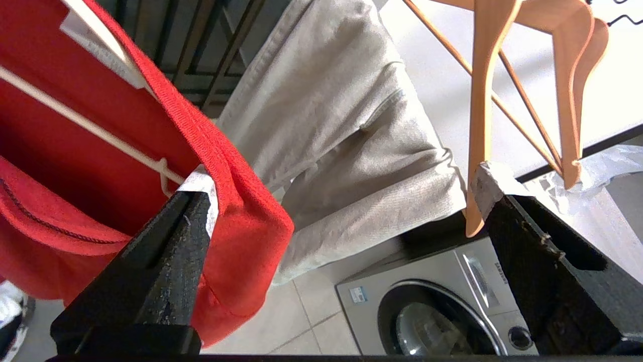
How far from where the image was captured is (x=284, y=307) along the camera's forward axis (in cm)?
115.4

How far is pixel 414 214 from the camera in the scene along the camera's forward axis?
0.360 meters

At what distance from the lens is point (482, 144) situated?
0.306 m

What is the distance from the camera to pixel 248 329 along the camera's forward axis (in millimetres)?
1065

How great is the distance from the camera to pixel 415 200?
1.172 feet

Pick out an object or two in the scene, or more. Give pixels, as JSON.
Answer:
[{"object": "beige cloth", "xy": [341, 125]}, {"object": "light-brown wooden hangers", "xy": [564, 77]}, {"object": "washing machine", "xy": [432, 307]}]

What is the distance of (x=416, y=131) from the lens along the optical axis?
35.6 centimetres

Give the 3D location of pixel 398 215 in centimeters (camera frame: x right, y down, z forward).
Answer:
(8.8, 3.5, 36.9)

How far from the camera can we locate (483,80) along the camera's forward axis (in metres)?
0.297

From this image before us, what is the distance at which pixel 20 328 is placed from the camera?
0.718 meters
